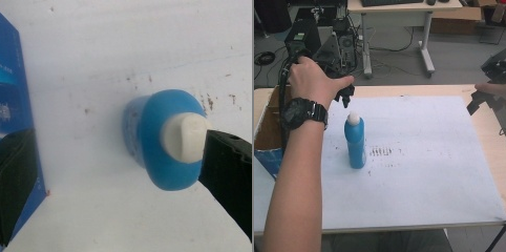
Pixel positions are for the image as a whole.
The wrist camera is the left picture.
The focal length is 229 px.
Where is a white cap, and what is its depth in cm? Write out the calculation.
Location: (184, 136)
Edges: (178, 161), (188, 112)
Apparent span = sqrt((188 - 178)^2 + (161 - 112)^2) = 50 px
Physical span ≈ 3.1 cm
Distance from the camera = focal length * physical span / apparent span = 229 * 3.1 / 50 = 14.2 cm
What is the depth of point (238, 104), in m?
0.330
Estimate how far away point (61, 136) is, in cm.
33.6
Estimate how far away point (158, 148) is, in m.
0.165
